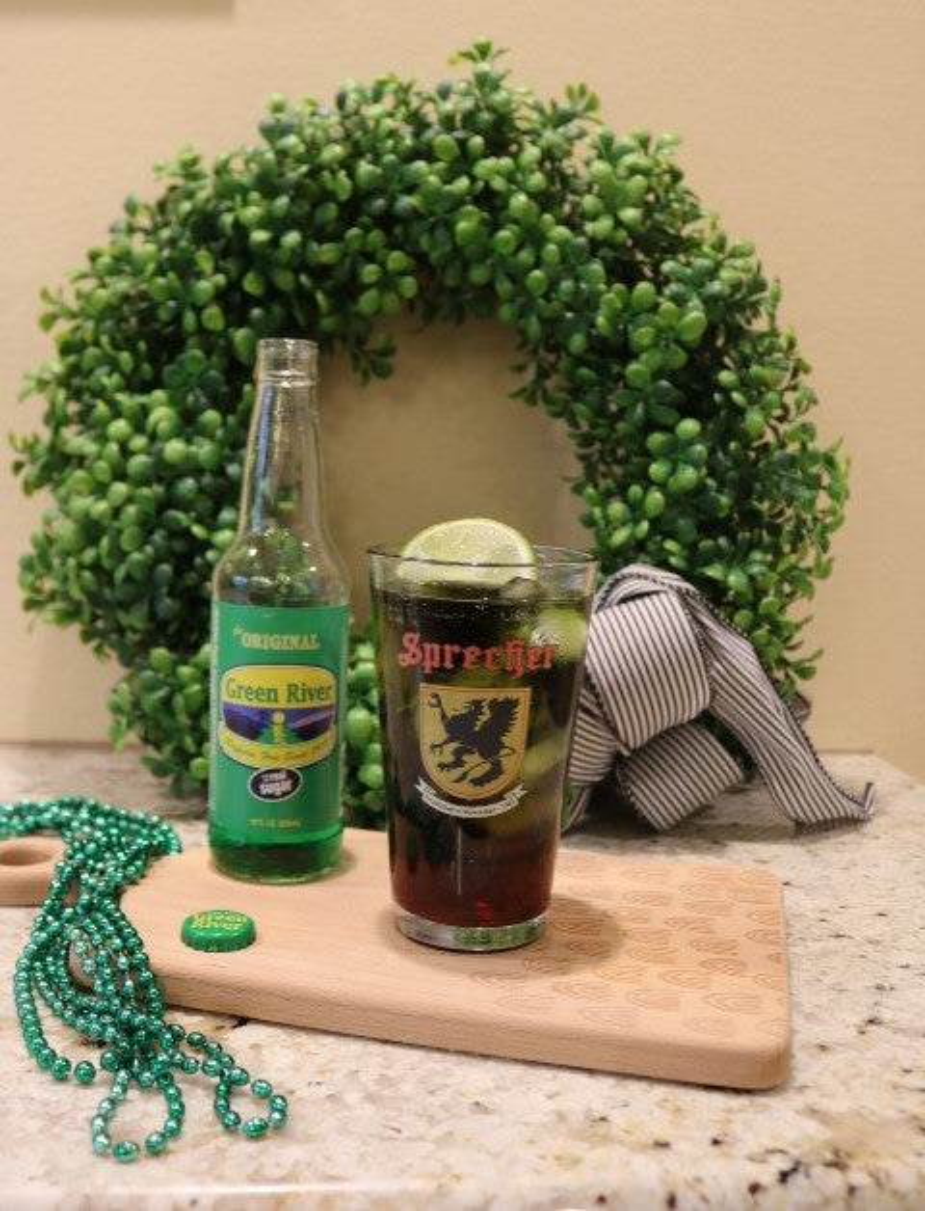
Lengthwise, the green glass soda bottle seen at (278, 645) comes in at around 23.4 cm.
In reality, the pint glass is 7.2 cm wide.
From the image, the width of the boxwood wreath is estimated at 39.9 cm.
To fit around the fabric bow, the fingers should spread 15.3 cm.
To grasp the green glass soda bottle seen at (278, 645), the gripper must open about 5.7 cm.
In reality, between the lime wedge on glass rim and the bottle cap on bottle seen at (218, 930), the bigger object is the lime wedge on glass rim.
